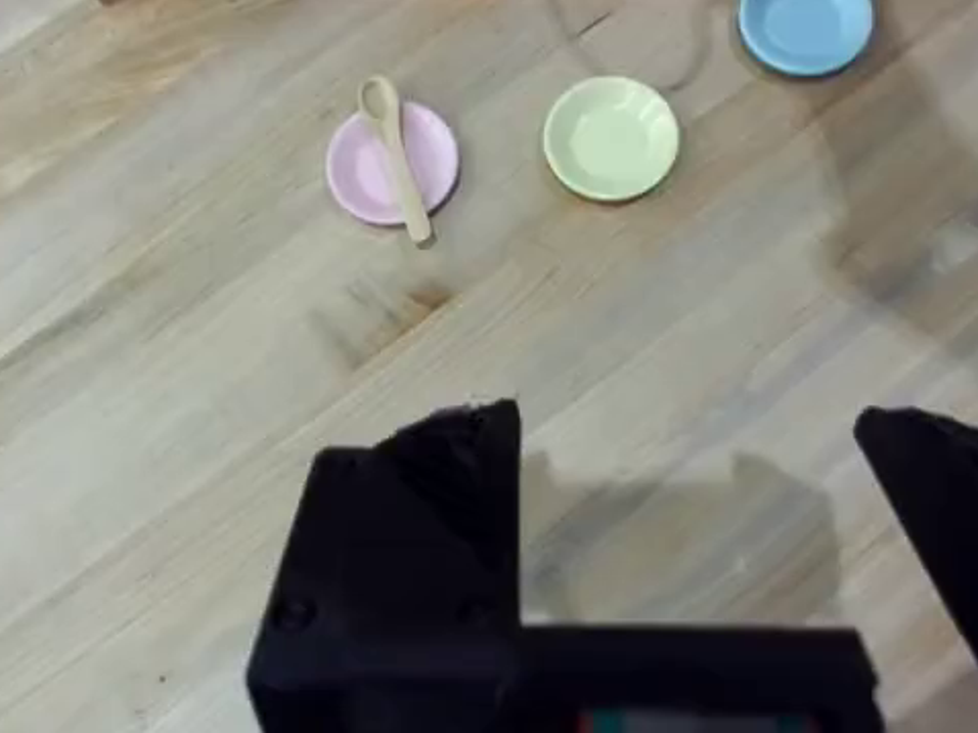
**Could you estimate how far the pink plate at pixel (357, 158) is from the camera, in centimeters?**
45.1 cm

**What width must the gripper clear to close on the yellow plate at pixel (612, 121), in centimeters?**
7.8 cm

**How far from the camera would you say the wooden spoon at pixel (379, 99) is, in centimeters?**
46.2 cm

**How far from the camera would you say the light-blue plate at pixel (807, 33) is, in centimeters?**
45.3 cm

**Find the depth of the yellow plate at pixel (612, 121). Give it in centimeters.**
44.8 cm

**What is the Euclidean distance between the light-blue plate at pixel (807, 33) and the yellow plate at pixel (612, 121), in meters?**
0.131 m

